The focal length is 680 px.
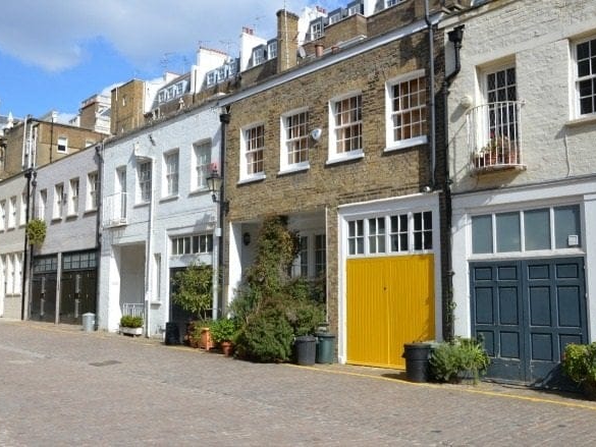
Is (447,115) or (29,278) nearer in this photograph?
(447,115)

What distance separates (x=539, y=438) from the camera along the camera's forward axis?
26.3 feet

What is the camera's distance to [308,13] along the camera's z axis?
4385 centimetres

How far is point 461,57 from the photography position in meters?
13.1

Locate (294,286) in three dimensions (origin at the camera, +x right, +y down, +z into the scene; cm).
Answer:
(-7, 153, 1653)

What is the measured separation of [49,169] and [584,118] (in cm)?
2465

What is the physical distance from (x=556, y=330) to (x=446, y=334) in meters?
2.18

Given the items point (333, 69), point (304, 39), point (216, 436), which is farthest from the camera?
point (304, 39)

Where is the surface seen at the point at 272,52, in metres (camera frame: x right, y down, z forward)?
(-1.61, -10.81, 42.99)

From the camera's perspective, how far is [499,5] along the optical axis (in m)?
12.5

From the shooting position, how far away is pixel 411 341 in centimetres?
1365

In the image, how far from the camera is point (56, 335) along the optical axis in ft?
73.7

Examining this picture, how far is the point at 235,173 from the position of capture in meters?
19.0

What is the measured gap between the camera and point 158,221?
72.4ft

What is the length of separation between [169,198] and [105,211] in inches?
176

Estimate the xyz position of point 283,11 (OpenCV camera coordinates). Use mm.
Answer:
(-728, -10814, 34745)

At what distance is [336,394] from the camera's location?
11060mm

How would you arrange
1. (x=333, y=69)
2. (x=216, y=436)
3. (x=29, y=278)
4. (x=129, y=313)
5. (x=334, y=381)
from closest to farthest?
(x=216, y=436) → (x=334, y=381) → (x=333, y=69) → (x=129, y=313) → (x=29, y=278)

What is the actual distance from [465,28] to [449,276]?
4778 mm

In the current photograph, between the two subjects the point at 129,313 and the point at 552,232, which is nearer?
the point at 552,232

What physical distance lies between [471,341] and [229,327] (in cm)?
692

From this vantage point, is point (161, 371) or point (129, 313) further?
point (129, 313)

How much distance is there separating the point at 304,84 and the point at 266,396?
8.61 metres
